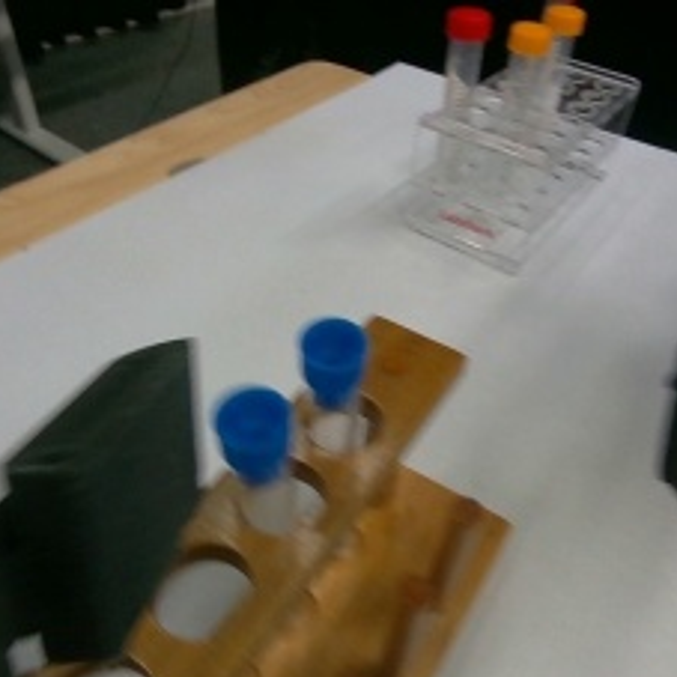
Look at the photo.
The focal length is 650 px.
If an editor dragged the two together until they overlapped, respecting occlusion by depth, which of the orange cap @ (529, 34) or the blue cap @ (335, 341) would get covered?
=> The orange cap
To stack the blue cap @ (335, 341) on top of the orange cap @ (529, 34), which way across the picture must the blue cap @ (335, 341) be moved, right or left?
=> Right
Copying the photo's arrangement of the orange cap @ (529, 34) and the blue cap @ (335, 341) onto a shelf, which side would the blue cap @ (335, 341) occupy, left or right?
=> Left
